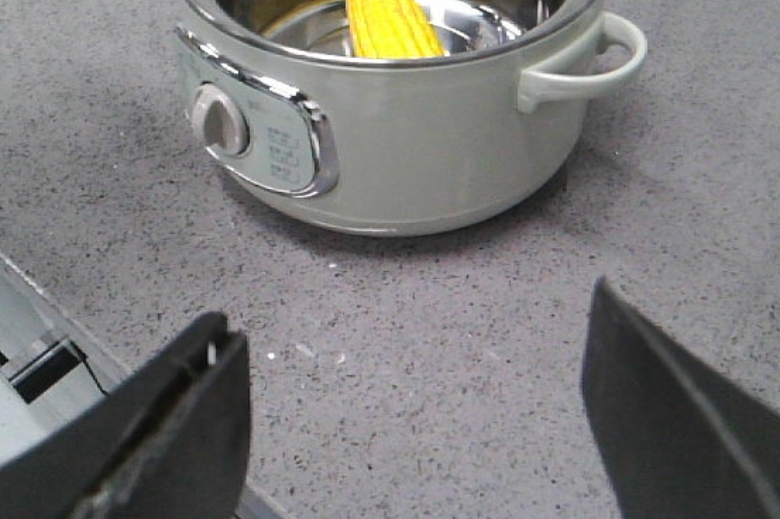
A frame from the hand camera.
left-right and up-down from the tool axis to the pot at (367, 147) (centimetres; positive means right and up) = (-2.0, -3.7)
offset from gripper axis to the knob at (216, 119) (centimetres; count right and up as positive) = (-9.7, -3.0)
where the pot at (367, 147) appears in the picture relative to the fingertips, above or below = above
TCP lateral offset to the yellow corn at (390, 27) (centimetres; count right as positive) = -1.1
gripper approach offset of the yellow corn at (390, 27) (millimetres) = 308
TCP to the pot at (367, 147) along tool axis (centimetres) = 21.6
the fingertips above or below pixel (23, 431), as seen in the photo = above
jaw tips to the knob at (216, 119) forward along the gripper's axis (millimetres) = 238
